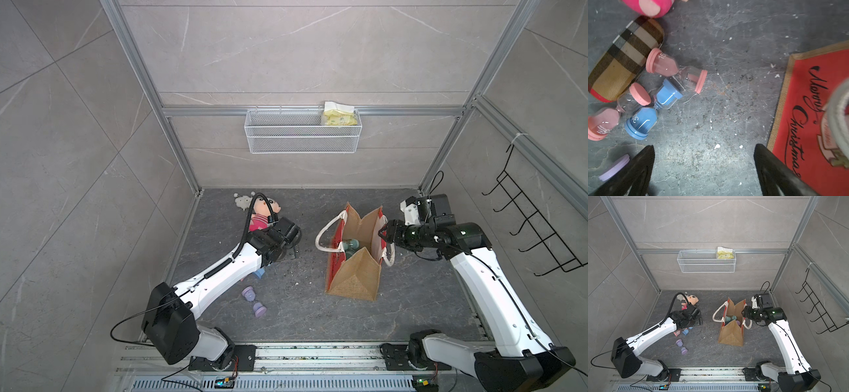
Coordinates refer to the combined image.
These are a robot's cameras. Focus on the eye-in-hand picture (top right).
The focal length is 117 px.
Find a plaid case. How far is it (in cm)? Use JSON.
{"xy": [624, 59], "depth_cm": 19.4}
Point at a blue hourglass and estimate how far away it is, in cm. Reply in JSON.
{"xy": [644, 121], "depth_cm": 20.1}
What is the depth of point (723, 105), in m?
0.25
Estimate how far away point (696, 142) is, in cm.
24.0
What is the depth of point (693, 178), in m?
0.24
